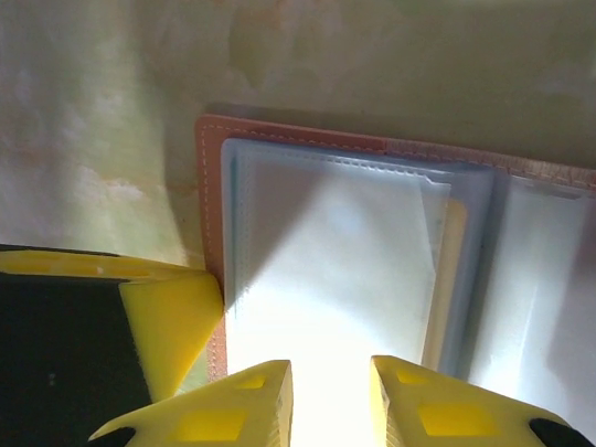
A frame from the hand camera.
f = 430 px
Along the camera's viewing axis, the spot at [98, 259] is 5 inches out.
Measured from the camera, the spot at [363, 156] is 4 inches away.
From the lens, the spot at [443, 94] is about 4 inches away.
Depth-wise, of the spot at [471, 150] and the spot at [198, 372], the nearer is the spot at [471, 150].
The 3D distance between the spot at [363, 156] and the spot at [386, 256] comes to 1 inch.
